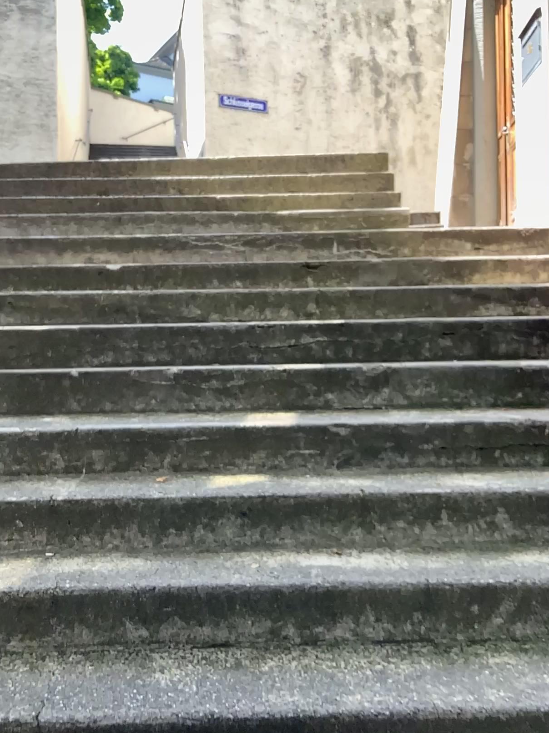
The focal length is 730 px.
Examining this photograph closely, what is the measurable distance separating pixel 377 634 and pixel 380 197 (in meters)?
3.32

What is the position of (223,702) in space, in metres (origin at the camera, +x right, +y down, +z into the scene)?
(-0.10, 0.68, 1.46)

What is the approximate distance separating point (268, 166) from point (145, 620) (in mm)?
3704

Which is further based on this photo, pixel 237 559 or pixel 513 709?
pixel 237 559

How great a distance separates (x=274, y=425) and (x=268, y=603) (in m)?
0.81

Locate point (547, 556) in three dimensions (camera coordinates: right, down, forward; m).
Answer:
(0.70, 0.49, 1.89)

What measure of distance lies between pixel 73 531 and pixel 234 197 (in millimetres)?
2873

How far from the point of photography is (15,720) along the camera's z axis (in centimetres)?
142

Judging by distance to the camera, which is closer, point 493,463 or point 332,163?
point 493,463

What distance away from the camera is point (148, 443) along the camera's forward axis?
2392 mm

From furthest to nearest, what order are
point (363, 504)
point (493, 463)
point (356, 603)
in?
point (493, 463), point (363, 504), point (356, 603)

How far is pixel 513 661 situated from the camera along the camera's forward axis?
1616 millimetres

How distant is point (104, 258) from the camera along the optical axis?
3647 mm

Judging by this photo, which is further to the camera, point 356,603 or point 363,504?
point 363,504

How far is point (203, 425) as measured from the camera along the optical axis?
2.47m

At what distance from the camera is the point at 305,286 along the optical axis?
3.35 m

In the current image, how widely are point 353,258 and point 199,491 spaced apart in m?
1.85

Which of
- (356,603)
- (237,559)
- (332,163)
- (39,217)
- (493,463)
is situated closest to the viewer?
(356,603)

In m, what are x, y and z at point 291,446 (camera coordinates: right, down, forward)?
(0.06, 0.26, 2.38)

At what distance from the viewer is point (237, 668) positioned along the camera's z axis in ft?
5.21

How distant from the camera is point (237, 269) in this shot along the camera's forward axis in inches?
139

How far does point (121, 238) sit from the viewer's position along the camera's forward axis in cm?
389

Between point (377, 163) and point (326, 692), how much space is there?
394cm
